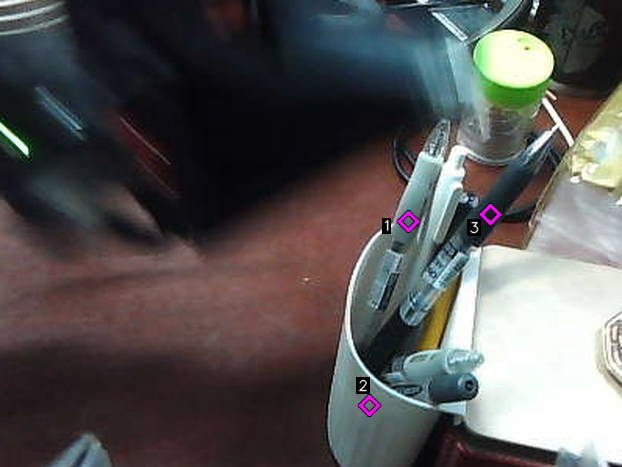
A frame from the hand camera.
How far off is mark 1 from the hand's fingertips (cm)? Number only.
20.4

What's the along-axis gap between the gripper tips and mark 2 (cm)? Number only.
13.1

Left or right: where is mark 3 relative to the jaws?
right

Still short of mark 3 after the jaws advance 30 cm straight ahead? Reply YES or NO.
NO

